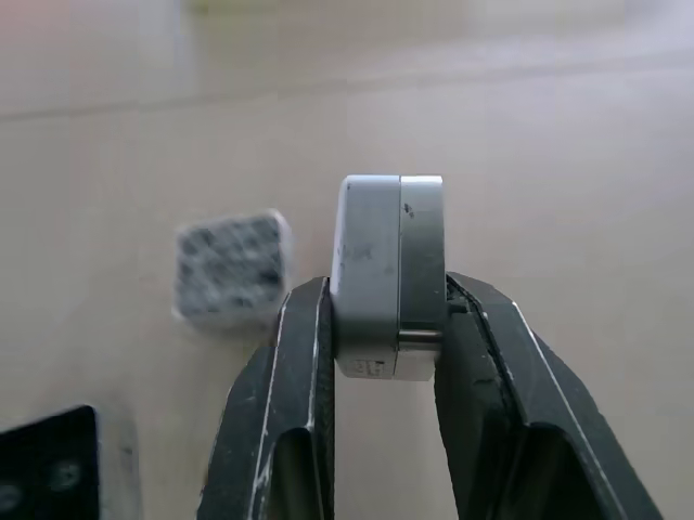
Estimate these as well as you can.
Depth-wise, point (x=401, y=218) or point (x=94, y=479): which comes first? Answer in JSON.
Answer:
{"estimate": "point (x=401, y=218)"}
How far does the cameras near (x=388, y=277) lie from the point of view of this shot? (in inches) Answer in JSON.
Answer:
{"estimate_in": 3.2}
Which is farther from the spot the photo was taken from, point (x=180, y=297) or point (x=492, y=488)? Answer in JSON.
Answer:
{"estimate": "point (x=180, y=297)"}
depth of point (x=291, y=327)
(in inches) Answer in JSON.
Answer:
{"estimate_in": 2.8}
